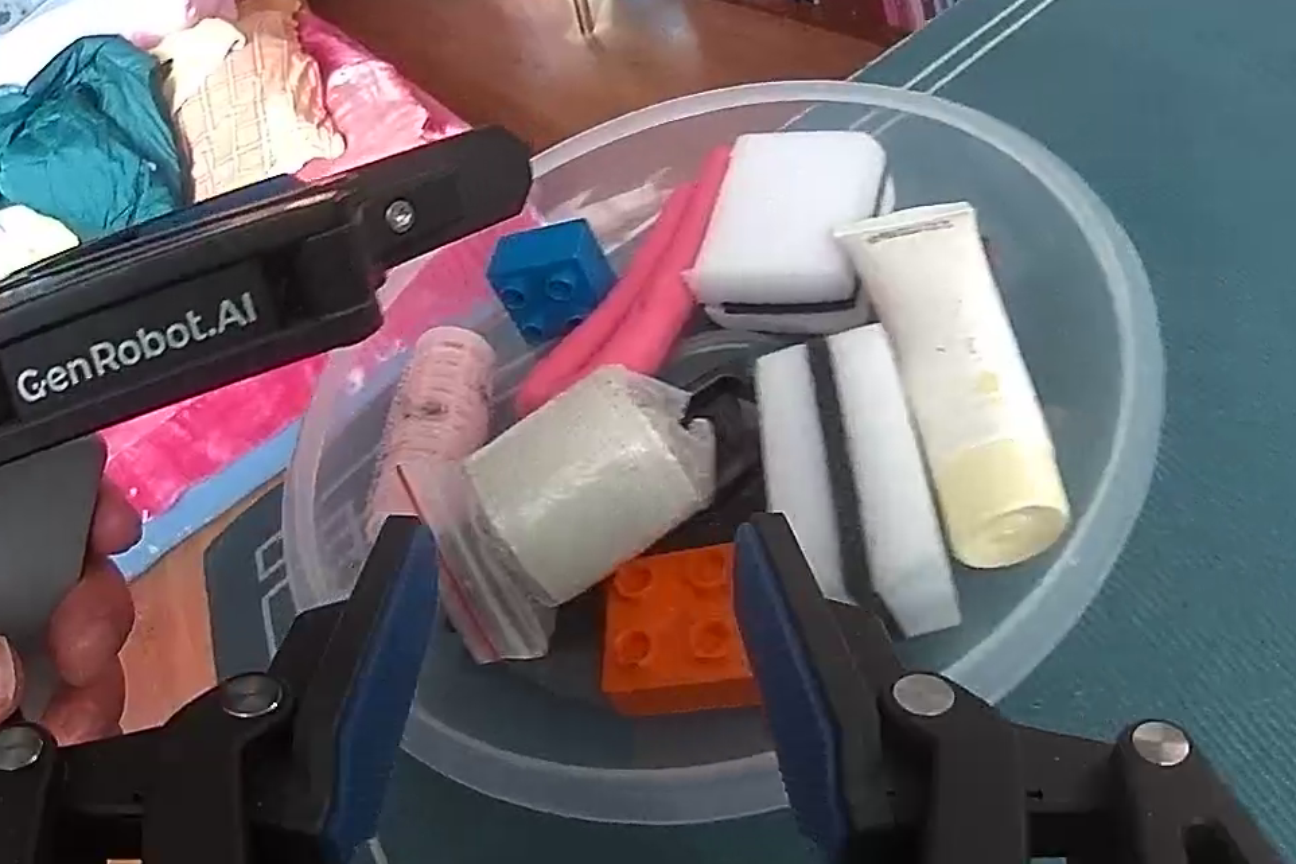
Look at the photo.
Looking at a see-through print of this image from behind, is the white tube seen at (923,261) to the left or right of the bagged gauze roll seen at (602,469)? left
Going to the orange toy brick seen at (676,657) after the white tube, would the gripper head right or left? left
